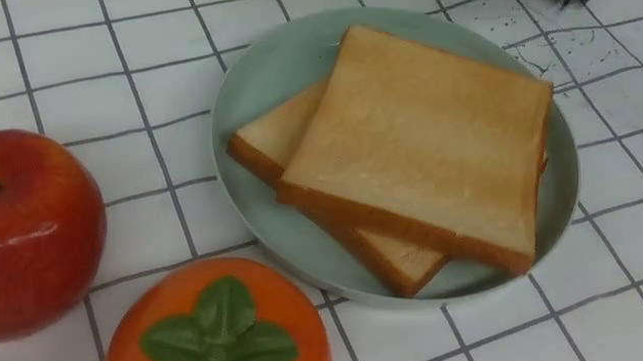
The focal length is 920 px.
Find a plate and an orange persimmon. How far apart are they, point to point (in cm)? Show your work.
Plate: at (287, 61), depth ~ 50.1 cm
Orange persimmon: at (196, 296), depth ~ 33.9 cm
Difference across the image ~ 8.5 cm
Depth difference = 50.1 - 33.9 = 16.2 cm
Total distance = sqrt(difference across the image**2 + depth difference**2) = sqrt(8.5**2 + 16.2**2) = 18.3 cm
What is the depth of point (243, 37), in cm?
51.9
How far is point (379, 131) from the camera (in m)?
0.440
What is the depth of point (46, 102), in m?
0.460
